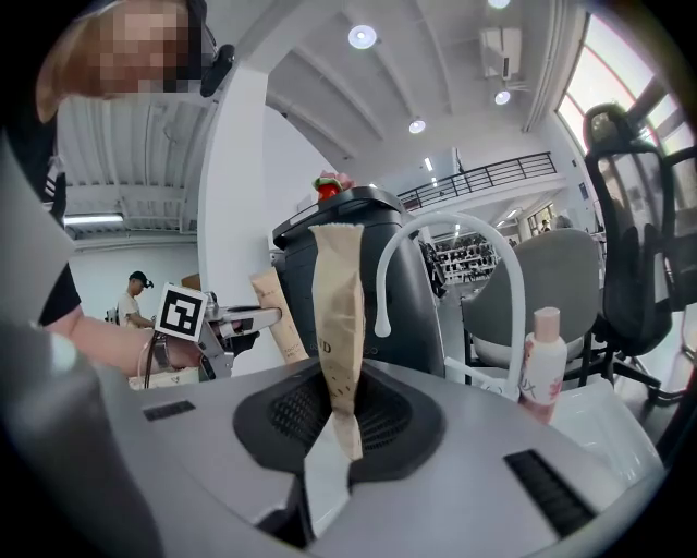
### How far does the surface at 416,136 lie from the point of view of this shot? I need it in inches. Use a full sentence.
Relative to the camera, the surface at 416,136 sits at a depth of 164.2 in.

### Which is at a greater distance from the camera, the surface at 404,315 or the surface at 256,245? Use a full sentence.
Measured from the camera, the farther of the surface at 404,315 and the surface at 256,245 is the surface at 256,245.

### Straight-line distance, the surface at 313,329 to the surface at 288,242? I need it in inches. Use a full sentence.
Taking depth into account, the surface at 313,329 and the surface at 288,242 are 14.5 in apart.

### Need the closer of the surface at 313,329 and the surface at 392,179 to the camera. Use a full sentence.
Measured from the camera, the closer of the surface at 313,329 and the surface at 392,179 is the surface at 313,329.

